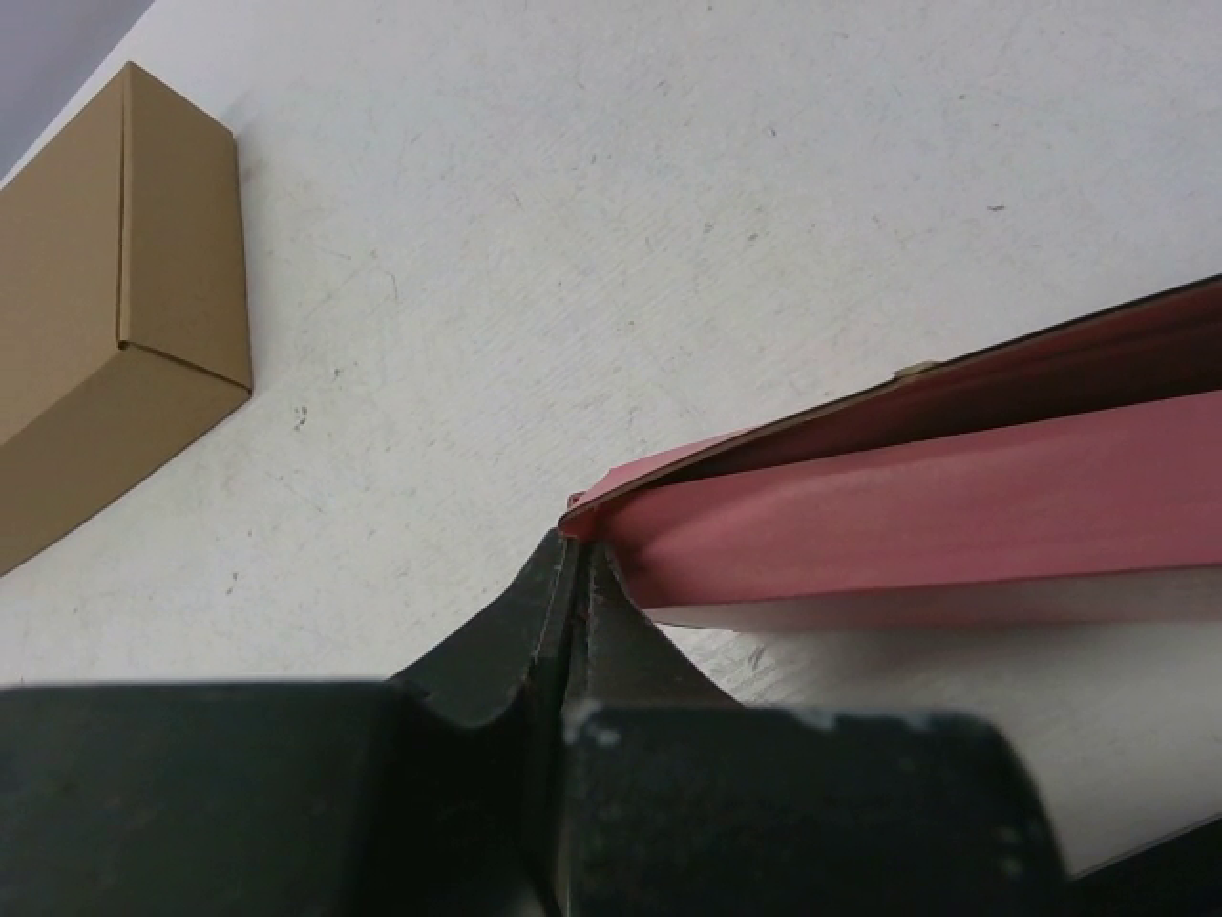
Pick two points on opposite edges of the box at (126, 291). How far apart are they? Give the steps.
Physical size ≈ 21.5 cm
Edges: (126, 65), (126, 490)
Size in pixels = 490 - 65 = 425 px
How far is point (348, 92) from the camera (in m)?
0.379
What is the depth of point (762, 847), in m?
0.029
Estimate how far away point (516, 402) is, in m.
0.268
